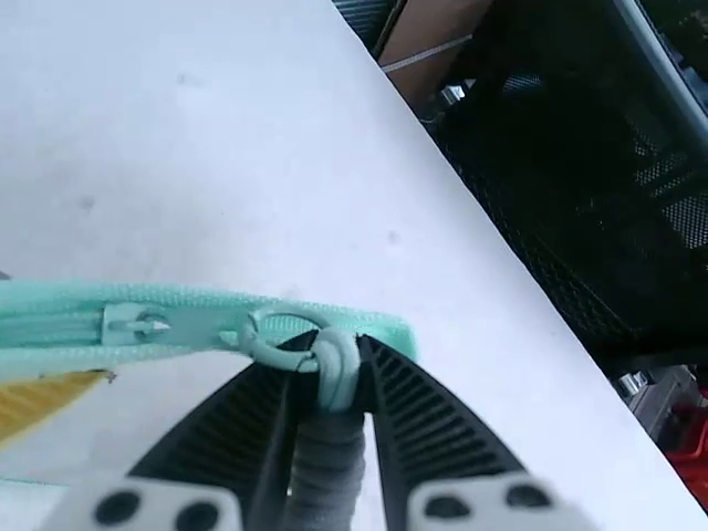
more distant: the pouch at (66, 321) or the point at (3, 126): The point at (3, 126).
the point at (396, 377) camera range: 4.5 in.
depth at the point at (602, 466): 17.3 in.
